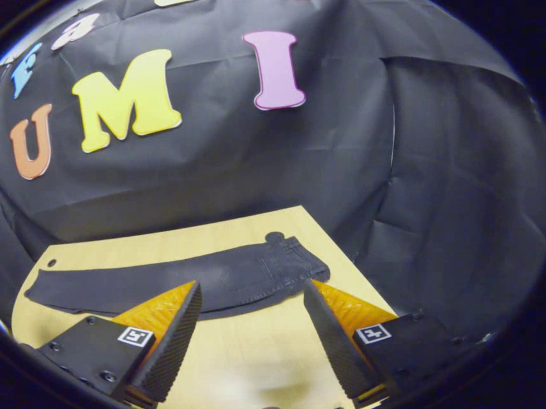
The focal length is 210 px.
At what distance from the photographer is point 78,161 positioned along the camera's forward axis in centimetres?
38.2

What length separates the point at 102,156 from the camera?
394 mm

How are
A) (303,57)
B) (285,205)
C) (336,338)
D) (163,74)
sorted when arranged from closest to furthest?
(336,338) → (163,74) → (303,57) → (285,205)

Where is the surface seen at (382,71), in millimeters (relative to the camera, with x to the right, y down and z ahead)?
(394, -503, 479)

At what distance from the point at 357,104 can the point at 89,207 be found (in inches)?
38.77

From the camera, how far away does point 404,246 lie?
2.500 feet

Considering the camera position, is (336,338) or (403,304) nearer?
(336,338)

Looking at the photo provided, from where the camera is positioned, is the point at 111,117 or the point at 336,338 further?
the point at 111,117

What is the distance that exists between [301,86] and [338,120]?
185 mm

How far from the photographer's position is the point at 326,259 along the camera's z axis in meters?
0.445

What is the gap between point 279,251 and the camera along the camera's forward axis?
0.477 metres

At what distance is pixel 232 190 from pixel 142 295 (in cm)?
42.1

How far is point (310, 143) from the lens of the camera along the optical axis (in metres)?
0.626

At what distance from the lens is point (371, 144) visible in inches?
25.93

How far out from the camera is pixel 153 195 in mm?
523

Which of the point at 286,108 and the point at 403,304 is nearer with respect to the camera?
the point at 286,108

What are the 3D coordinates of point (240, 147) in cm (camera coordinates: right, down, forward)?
(-8.8, -18.0, 53.9)

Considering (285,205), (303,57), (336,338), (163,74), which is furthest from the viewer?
(285,205)

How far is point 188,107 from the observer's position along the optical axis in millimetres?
415

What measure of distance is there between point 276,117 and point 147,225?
558mm

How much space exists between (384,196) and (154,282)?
0.878 m

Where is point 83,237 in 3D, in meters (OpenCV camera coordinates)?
(-0.678, 0.142, 0.495)

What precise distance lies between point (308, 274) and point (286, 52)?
632 mm
